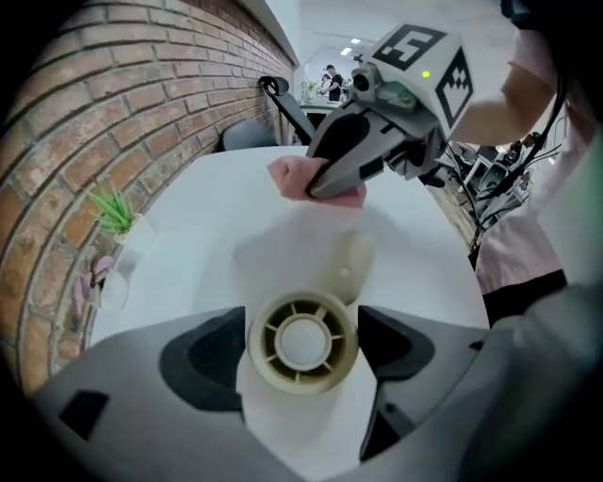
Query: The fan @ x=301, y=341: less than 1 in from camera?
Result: No
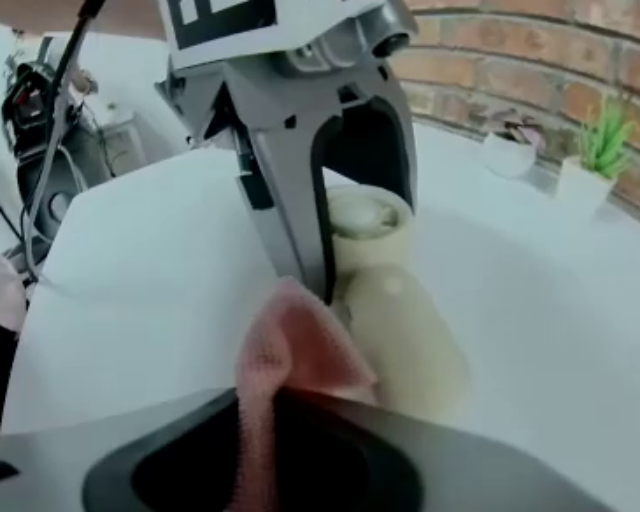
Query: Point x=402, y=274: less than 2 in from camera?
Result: No
